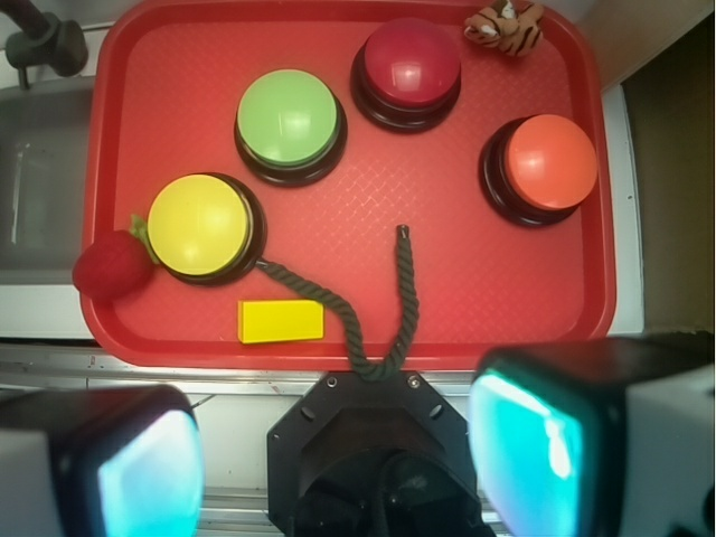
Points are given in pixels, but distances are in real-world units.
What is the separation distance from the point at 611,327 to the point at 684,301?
5.5cm

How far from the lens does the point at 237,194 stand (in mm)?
250

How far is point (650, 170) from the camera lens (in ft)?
0.921

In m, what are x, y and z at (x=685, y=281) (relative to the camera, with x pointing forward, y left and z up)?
(0.253, -0.259, -0.006)

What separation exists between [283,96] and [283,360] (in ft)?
0.610

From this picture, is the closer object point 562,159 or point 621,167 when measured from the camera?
point 562,159

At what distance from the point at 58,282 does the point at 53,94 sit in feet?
0.528

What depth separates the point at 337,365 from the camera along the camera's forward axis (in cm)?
26.8

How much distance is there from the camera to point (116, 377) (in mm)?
278

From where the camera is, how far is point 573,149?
248mm

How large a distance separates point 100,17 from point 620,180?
1.514 feet

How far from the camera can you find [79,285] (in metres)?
0.252

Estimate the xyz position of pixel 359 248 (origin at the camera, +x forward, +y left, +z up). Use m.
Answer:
(0.280, -0.015, 0.019)

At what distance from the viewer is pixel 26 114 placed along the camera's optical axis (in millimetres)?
288

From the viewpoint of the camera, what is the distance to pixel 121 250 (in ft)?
0.828

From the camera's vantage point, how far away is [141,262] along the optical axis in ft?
0.859

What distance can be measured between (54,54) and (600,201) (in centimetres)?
44.5

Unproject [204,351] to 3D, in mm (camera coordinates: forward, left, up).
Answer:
(268, 99, -57)

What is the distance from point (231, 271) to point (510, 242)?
0.211m
